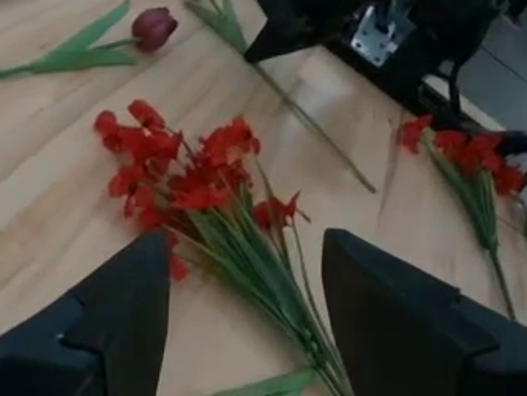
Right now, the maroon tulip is 39 centimetres from the gripper tips.
